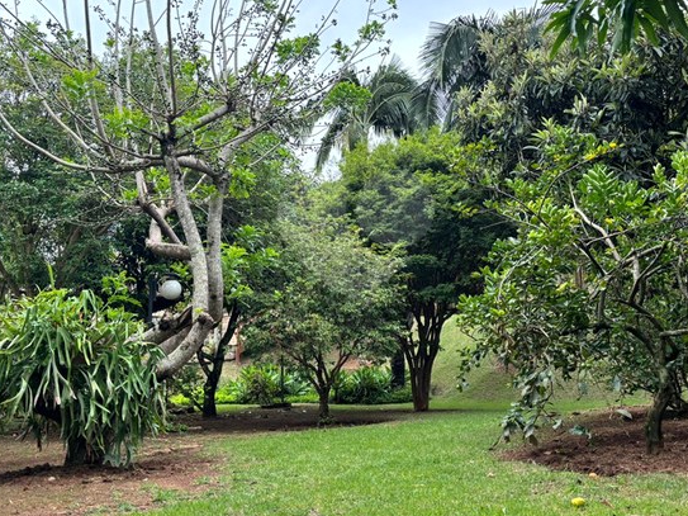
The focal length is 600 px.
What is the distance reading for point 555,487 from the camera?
14.2 feet

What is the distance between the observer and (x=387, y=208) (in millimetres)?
13886

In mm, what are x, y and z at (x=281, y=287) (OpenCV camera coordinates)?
(-1236, 574, 12099)

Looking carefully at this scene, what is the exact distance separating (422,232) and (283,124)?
7102 mm

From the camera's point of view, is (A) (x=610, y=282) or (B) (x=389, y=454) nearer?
(A) (x=610, y=282)

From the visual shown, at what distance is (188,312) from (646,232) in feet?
15.3

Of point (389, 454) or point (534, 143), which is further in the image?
point (534, 143)

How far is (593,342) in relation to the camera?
5525 mm

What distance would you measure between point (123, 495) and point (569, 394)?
40.3 feet

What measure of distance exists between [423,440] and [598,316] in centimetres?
334

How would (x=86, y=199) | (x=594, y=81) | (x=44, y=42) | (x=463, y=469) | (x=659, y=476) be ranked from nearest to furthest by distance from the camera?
(x=659, y=476), (x=463, y=469), (x=44, y=42), (x=594, y=81), (x=86, y=199)

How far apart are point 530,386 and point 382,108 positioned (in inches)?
649

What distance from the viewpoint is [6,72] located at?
10.7m

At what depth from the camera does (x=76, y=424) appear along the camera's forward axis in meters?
5.93

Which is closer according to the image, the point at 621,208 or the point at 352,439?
the point at 621,208

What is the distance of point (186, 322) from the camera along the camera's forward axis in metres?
6.79

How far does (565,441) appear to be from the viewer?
6.05 metres

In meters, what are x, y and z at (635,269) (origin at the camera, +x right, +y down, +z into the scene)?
(2.28, 0.09, 4.67)

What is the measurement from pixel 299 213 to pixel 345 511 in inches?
388

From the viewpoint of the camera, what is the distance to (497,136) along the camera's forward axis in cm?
887

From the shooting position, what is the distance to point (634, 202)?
4.71 m

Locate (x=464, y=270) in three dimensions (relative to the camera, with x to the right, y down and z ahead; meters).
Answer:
(2.70, 0.28, 13.47)

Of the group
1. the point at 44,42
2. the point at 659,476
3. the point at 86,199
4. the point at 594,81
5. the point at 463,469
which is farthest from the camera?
the point at 86,199
